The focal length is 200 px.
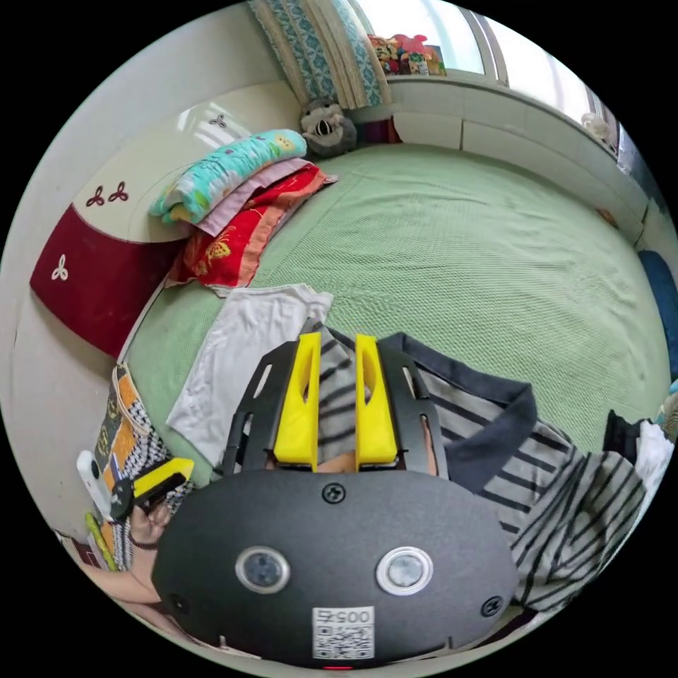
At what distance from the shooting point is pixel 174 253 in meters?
0.516

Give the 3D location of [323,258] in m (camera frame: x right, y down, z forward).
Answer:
(-0.040, -0.186, 0.408)

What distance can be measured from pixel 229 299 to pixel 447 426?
0.454 m

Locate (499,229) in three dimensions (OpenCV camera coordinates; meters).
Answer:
(0.383, -0.273, 0.337)

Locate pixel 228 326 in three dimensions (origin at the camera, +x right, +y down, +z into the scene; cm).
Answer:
(-23.5, -3.5, 37.3)

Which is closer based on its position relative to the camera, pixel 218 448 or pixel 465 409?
pixel 465 409

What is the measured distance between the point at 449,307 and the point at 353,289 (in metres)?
0.166

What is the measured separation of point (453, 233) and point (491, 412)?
14.36 inches

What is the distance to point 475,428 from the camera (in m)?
0.209

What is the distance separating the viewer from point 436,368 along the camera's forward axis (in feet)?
0.828

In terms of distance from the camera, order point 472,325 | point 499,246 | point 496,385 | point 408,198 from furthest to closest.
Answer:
point 408,198
point 499,246
point 472,325
point 496,385

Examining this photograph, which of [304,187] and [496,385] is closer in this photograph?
[496,385]

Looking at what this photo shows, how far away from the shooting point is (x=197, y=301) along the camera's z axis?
46.9cm

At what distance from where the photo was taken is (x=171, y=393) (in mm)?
357

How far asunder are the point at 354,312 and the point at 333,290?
67mm

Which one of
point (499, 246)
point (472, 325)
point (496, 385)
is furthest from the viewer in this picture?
point (499, 246)

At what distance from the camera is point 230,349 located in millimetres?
351

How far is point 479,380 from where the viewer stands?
0.230 m

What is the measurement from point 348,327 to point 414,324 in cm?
10.2

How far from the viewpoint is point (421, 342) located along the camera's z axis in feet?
0.886

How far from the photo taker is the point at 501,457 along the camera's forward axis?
0.178 m

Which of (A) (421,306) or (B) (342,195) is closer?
(A) (421,306)

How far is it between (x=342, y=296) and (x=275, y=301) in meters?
0.138
